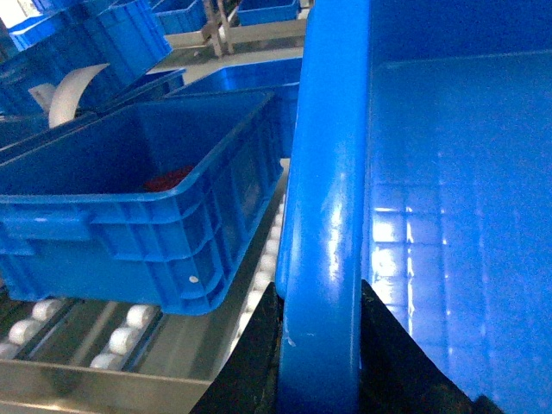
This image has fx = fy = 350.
what is distance of the point at (407, 150) to the camera
Answer in centimetres.

25.0

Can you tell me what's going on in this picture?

Blue bins sit on a metal rack with white rollers, while a large glossy blue object fills much of the right side close to the camera, with dark gripper parts at the bottom.

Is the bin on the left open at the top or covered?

The bin on the left is open at the top.

What is the depth value of the grey roller shelf at (129, 336), in centimetres?

41.2

How much distance separates the camera from the point at (39, 53), in centimetres?

78.3

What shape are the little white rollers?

Short and cylindrical

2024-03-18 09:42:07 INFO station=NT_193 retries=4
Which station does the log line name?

The log line names station NT_193.

